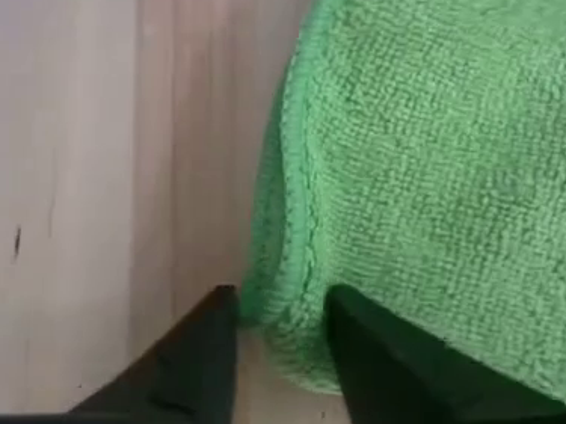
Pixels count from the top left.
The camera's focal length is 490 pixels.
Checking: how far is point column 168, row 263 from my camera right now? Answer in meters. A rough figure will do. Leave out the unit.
0.10
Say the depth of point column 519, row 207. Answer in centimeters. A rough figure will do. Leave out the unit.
11
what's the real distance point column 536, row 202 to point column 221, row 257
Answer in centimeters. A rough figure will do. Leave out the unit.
7
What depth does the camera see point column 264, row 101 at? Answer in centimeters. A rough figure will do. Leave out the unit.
11
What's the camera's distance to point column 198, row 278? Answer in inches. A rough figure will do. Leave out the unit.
4
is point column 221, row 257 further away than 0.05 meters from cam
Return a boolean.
true
